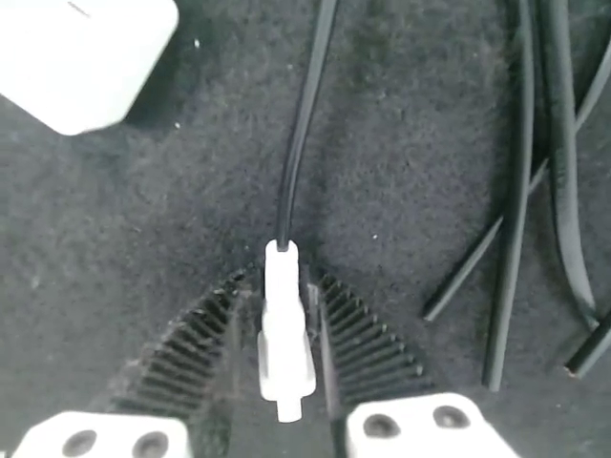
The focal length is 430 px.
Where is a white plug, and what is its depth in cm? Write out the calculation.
Location: (287, 377)
Edge pixels: (279, 251), (290, 422)
Apparent size = sqrt((290 - 279)^2 + (422 - 251)^2) = 171 px
Real size: about 4.4 cm
Depth = focal length * real size / apparent size = 430 * 4.4 / 171 = 11.1 cm
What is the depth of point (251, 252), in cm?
11.5
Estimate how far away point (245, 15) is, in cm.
9.2
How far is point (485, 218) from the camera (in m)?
0.11
